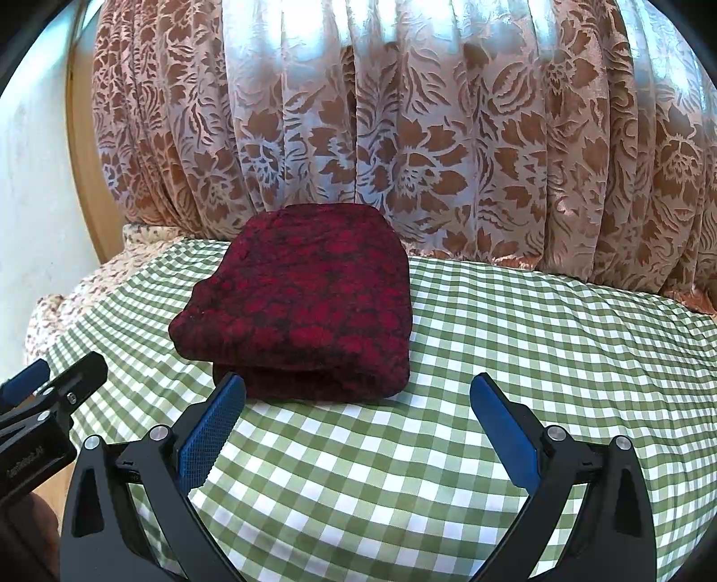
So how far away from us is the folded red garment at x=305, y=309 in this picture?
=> 21.5 cm.
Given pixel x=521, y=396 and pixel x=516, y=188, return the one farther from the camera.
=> I'd go with pixel x=516, y=188.
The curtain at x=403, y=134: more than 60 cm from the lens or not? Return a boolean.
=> false
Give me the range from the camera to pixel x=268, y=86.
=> Estimated at 35.7 cm.
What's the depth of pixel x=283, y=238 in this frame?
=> The depth is 29.5 cm.
